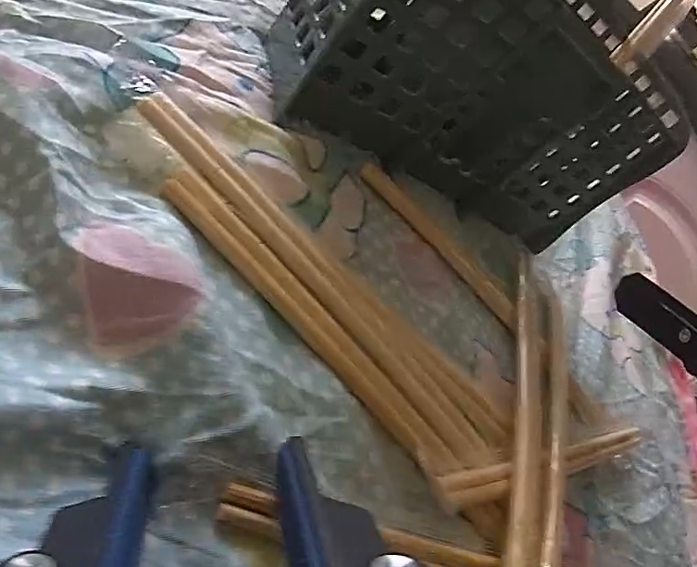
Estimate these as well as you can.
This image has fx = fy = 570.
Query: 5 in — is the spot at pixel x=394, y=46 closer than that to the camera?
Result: No
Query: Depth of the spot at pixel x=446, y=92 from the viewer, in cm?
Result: 21.7
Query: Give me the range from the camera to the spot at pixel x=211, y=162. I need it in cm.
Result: 15.9
